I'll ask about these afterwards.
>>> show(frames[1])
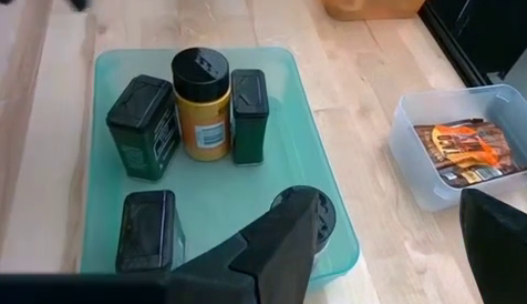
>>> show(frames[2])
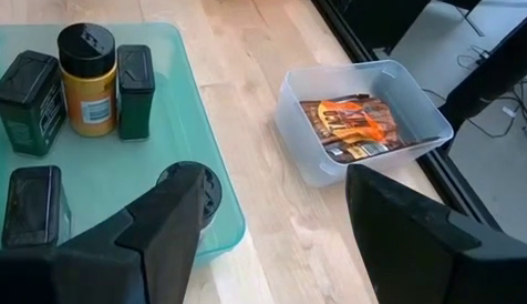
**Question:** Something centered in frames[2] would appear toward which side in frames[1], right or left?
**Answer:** right

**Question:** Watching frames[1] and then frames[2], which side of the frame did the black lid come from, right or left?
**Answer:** right

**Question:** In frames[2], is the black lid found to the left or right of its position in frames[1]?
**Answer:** left

